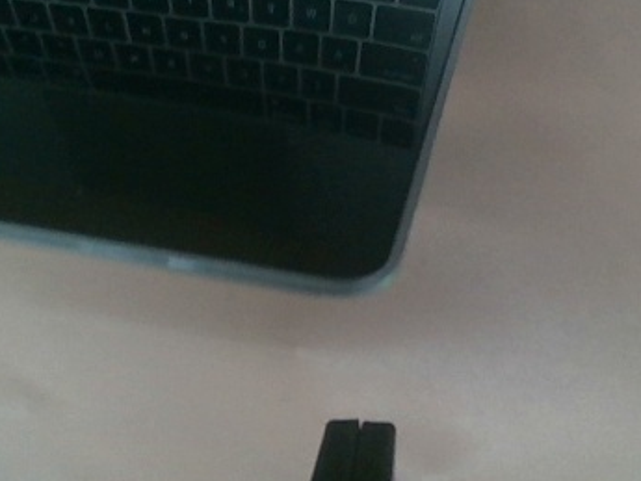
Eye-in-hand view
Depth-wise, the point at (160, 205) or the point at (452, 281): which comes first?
point at (160, 205)
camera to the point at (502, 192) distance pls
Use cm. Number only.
33.7
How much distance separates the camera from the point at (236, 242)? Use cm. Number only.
11.6
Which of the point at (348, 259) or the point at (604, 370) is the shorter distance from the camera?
point at (348, 259)
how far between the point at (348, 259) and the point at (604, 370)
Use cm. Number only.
32.4
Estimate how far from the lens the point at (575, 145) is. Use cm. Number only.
31.2
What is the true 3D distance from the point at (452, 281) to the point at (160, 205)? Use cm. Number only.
27.3
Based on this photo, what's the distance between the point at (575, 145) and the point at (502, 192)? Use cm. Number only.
4.2
